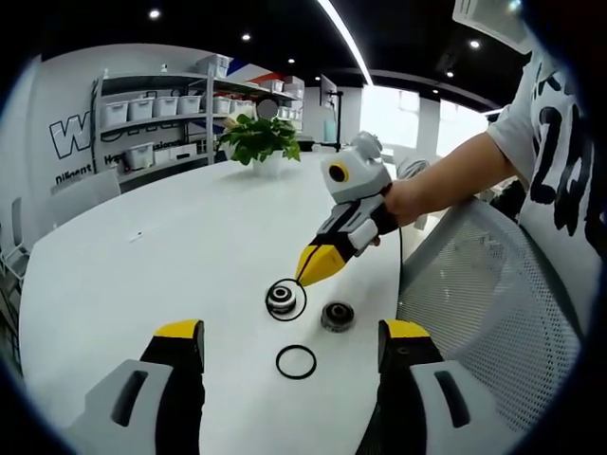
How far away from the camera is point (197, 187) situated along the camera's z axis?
2.540ft

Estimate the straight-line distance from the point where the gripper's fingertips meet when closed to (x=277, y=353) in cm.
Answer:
12.4

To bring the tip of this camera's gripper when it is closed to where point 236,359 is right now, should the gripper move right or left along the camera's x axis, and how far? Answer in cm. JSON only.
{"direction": "left", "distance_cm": 7.5}

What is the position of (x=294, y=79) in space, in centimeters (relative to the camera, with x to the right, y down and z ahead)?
(-11.3, -368.3, 386.7)

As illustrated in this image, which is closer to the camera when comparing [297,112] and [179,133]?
[179,133]

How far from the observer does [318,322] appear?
245 mm

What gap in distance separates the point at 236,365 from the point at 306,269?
13.8 cm

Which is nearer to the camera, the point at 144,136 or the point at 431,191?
the point at 431,191

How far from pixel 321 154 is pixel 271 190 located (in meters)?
1.236

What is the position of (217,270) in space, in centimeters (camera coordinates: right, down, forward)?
(-14.2, 7.0, 32.5)

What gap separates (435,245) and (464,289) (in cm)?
12.5

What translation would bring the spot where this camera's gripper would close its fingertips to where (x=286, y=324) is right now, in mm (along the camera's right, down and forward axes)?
(-19, 64, 125)

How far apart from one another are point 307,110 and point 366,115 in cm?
162.0

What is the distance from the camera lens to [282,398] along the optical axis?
0.495 ft

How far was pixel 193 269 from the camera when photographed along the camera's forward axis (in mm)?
321

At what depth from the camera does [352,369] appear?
183mm

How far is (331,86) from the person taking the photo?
1852 mm

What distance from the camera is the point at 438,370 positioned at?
47 millimetres

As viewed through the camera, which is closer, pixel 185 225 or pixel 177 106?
pixel 185 225

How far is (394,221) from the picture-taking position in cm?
25.6

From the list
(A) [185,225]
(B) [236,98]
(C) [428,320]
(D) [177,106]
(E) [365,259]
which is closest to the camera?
(C) [428,320]

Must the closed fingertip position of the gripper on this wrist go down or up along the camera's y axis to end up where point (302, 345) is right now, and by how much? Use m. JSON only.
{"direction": "down", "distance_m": 0.078}

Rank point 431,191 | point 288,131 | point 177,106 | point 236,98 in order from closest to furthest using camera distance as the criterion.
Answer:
1. point 431,191
2. point 288,131
3. point 177,106
4. point 236,98

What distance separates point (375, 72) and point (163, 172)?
4966 millimetres

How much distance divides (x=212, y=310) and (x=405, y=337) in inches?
9.84

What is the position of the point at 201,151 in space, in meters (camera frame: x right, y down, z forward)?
(-1.449, -1.180, 2.566)

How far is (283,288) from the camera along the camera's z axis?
271 millimetres
